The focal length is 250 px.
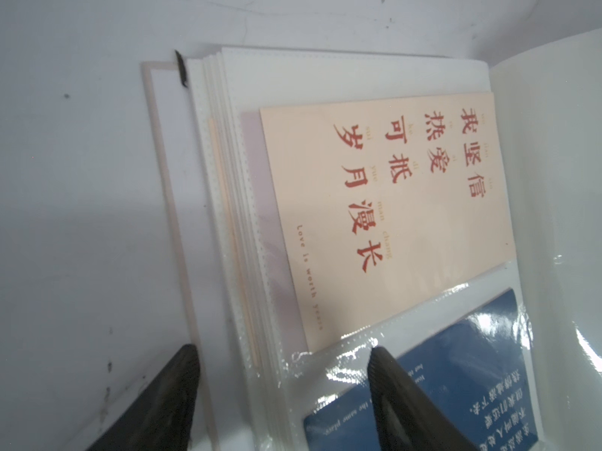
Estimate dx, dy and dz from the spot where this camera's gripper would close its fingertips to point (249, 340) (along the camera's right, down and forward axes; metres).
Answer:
(-0.017, -0.005, 0.006)

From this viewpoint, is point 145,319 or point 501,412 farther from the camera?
point 501,412

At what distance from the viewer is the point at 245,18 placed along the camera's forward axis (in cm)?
10.4

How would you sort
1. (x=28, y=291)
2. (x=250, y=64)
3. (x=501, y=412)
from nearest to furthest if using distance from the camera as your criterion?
(x=28, y=291) → (x=250, y=64) → (x=501, y=412)

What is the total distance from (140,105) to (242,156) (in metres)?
0.040

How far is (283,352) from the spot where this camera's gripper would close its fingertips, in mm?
5

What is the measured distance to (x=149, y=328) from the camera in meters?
0.089

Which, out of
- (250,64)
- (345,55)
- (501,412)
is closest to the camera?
(250,64)

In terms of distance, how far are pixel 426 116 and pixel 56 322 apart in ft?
0.559

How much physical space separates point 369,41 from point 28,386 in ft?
0.620

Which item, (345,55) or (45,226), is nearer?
(45,226)

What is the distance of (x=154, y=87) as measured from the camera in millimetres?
91

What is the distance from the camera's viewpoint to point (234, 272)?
10.0 centimetres

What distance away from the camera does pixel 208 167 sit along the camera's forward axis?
97mm

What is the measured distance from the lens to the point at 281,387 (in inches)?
3.95

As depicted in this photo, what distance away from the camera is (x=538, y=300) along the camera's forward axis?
0.158m

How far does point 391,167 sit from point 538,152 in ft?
0.316

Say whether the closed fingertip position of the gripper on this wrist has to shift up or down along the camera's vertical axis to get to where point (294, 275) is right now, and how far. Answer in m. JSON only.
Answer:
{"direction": "up", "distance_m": 0.030}

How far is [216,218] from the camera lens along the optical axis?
98 mm

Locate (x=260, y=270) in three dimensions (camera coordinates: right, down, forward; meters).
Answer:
(-0.016, 0.016, 0.097)

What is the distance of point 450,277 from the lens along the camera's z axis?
0.135 meters

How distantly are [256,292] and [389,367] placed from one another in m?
0.051

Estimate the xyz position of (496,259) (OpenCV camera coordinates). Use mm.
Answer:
(112, 18, 151)

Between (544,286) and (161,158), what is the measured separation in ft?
0.695

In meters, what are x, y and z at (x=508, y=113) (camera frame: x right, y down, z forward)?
(0.121, -0.062, 0.152)

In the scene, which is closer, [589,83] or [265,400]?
[265,400]

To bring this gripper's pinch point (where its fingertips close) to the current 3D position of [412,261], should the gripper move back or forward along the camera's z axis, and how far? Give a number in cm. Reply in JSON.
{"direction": "forward", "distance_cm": 2.8}
